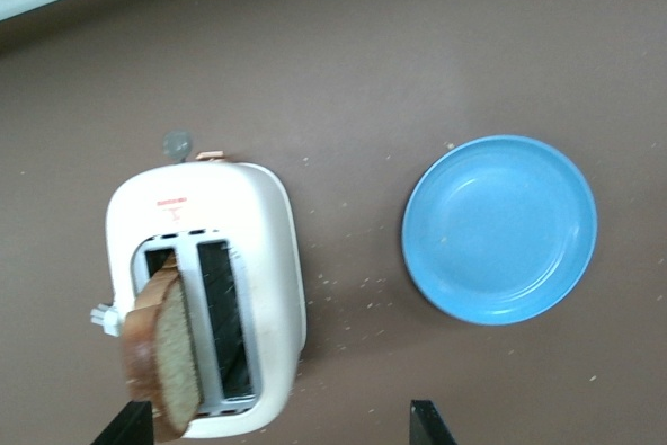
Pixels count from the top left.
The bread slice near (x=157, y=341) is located fourteen centimetres from the end effector's fingertips.
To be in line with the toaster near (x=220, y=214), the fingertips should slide six centimetres to the left.
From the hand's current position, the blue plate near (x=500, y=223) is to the right.
